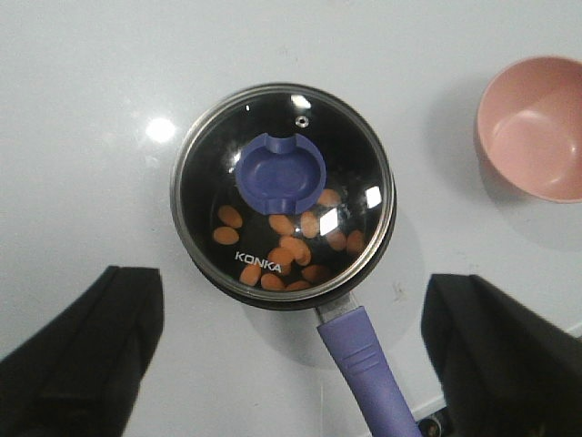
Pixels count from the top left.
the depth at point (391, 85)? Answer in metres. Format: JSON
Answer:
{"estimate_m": 0.471}
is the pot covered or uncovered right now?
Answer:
covered
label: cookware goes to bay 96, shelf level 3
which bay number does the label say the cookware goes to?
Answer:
bay 96
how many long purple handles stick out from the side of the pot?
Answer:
just one
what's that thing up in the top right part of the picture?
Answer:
it's a pink bowl.
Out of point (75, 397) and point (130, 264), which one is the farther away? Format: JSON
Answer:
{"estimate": "point (130, 264)"}
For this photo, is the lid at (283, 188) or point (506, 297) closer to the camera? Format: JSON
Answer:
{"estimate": "point (506, 297)"}
